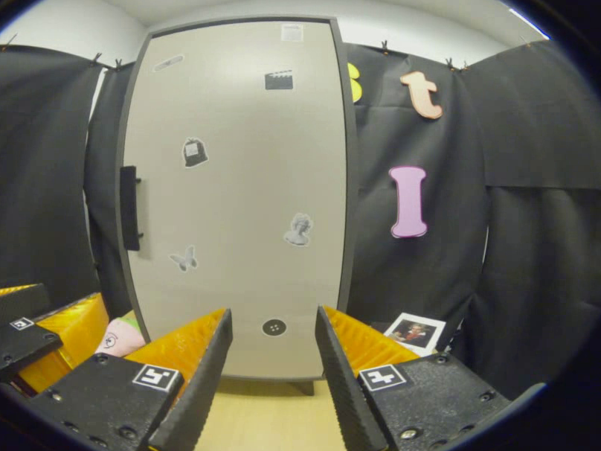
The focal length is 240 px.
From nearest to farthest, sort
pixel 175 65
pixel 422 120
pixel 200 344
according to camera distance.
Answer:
pixel 200 344
pixel 175 65
pixel 422 120

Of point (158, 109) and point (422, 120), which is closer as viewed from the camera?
point (158, 109)

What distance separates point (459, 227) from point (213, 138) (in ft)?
3.114

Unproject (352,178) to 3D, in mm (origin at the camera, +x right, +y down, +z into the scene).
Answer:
(65, -65, 289)

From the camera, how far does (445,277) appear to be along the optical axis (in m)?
0.858

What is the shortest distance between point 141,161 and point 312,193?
0.741ft

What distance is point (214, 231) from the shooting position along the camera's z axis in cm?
27.6

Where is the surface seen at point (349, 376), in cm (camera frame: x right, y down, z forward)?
(2.1, 6.7, 7.5)

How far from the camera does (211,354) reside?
0.093 meters

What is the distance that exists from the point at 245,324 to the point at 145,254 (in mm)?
173

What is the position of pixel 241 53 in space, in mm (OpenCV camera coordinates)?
(-73, -277, 249)

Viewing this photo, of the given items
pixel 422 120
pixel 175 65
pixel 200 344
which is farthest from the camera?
pixel 422 120

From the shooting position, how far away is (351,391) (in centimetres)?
6.5

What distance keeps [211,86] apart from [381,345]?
0.351m

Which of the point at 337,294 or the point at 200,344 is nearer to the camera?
the point at 200,344

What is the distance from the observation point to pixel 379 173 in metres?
0.780

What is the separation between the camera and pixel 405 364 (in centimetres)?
7.3

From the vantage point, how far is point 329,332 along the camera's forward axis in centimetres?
11.8

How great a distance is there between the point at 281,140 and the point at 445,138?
2.646ft

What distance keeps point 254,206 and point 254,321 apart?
175 mm

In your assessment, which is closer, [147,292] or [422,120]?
[147,292]

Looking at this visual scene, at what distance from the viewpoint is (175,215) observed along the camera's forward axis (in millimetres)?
266

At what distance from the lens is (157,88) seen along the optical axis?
9.33 inches
